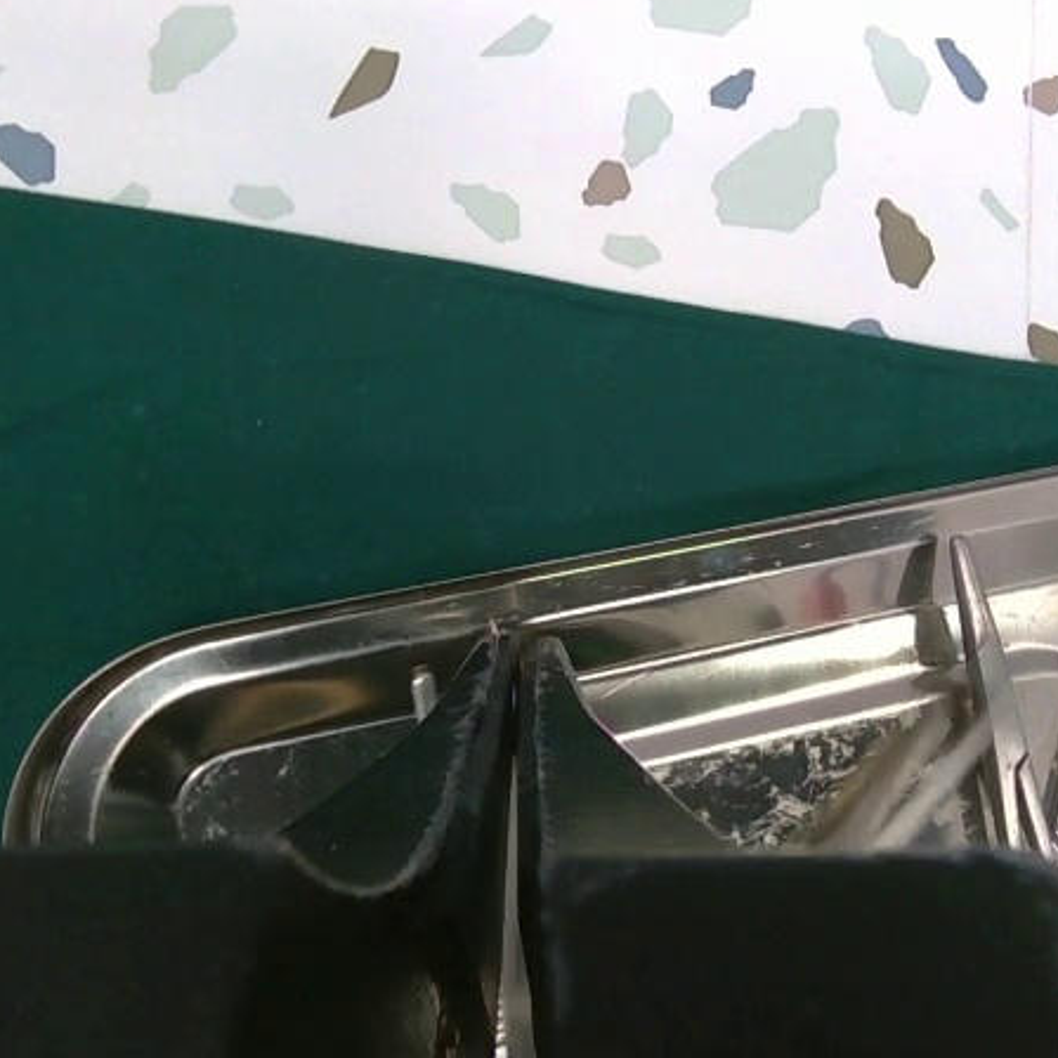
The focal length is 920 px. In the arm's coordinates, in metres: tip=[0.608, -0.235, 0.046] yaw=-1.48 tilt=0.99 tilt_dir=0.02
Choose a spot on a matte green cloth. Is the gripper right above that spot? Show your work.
Matte green cloth: pixel (100, 430)
Spot straight below the gripper: (514, 648)
Error right in the image ≈ -0.075 m
Error up in the image ≈ 0.037 m
Image right, in the arm's axes = (cos(yaw), sin(yaw)) = (cos(-1.48), sin(-1.48)) = (0.091, -0.996)
Image up, in the arm's axes = (-sin(yaw), cos(yaw)) = (0.996, 0.091)
Move = error right × image right + error up × image up = -0.075 × (0.091, -0.996) + 0.037 × (0.996, 0.091) = (0.030, 0.078) m
Goal = tip + move = (0.608, -0.235) + (0.030, 0.078) = (0.638, -0.157) m
Distance to move = √(0.030² + 0.078²) = 0.084 m
Lined up (within 0.02 m)? 0.084 ≥ 0.02, so no
